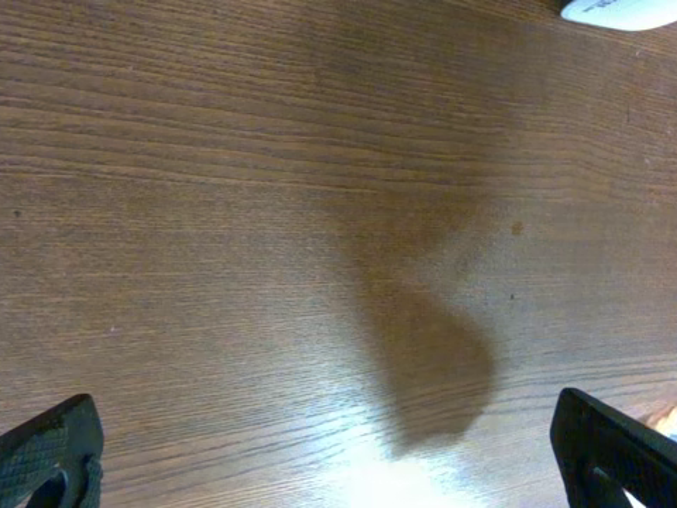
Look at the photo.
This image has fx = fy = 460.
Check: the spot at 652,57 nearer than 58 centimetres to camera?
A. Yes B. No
A.
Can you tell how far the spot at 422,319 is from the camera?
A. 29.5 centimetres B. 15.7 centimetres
A.
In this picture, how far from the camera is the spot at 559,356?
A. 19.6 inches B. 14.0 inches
B.
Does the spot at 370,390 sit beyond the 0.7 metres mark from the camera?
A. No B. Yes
A.
